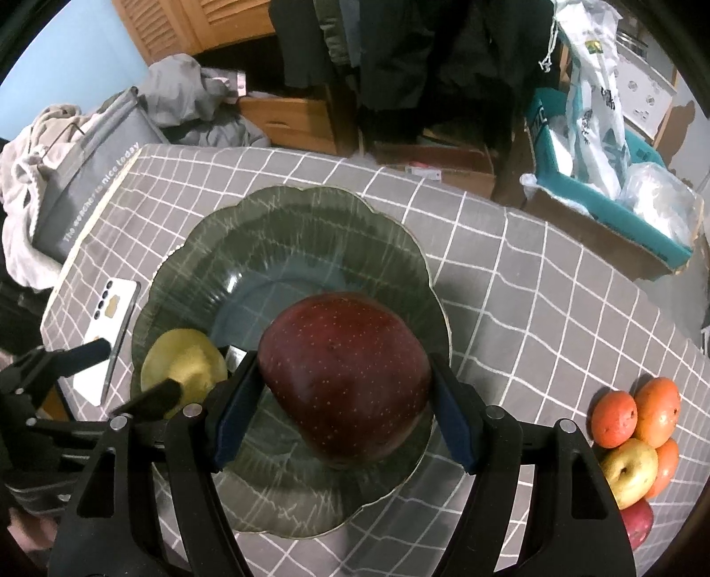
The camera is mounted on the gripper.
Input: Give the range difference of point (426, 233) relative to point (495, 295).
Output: 3.6 cm.
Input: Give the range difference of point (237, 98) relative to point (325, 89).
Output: 11.1 cm.
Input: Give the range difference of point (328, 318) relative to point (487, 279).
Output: -8.3 cm.
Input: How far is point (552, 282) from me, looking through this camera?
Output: 16.6 cm.
